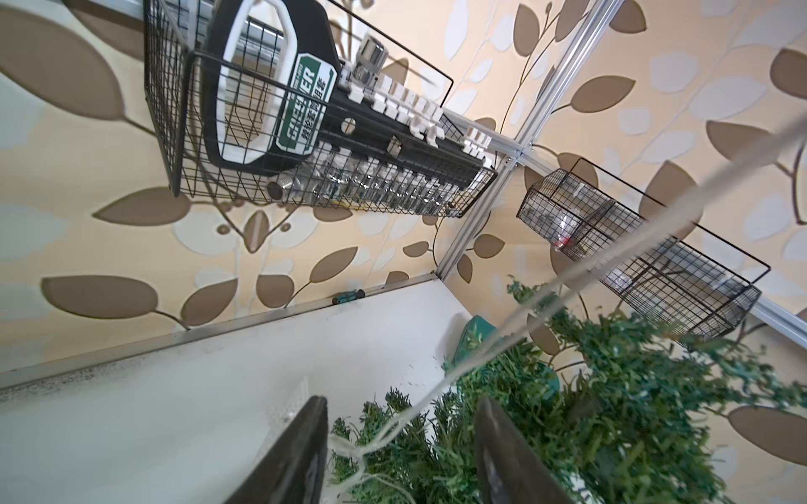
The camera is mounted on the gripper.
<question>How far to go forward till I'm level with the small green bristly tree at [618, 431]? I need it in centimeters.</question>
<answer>Approx. 2.7 cm.</answer>
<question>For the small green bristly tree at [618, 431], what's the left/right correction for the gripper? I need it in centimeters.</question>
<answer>11.0 cm to the right.</answer>
